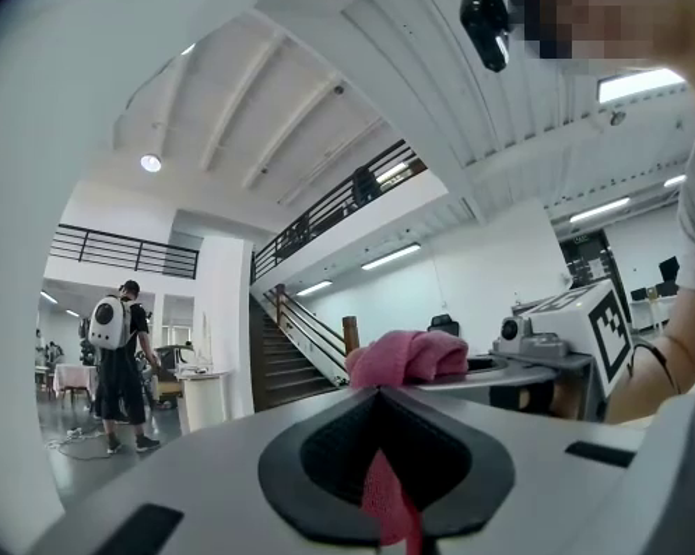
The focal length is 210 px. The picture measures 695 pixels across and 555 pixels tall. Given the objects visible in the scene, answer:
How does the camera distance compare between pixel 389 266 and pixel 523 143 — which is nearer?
pixel 523 143

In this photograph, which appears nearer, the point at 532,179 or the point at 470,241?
the point at 532,179

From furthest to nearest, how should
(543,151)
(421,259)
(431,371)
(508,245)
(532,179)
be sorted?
(421,259) > (508,245) > (532,179) > (543,151) > (431,371)

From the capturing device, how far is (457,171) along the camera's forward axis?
1.988 meters

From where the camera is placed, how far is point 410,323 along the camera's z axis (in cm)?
347.5

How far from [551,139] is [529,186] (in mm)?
956

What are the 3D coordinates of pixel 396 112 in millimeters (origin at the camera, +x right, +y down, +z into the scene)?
(340, -1299, 1390)

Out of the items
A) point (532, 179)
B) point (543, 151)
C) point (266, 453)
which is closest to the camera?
point (266, 453)

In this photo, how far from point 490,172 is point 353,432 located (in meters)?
2.754

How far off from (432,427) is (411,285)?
3.696 m

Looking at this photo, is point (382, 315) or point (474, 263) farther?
point (382, 315)

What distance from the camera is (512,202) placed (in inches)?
103.46

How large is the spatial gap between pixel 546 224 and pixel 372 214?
265.7 centimetres

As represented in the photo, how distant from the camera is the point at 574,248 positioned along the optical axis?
2854 mm

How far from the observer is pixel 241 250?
2.207 metres

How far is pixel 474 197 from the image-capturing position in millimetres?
2533

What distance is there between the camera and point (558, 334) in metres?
0.105

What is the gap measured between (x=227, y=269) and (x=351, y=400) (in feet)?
9.064

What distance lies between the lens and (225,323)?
2.123 meters

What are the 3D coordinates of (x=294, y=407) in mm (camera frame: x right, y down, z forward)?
(-25, 56, 83)

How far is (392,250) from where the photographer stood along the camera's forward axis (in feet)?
12.475

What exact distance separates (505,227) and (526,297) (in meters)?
1.147

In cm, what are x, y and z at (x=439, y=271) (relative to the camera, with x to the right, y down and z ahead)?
(153.6, -10.6, 330.3)
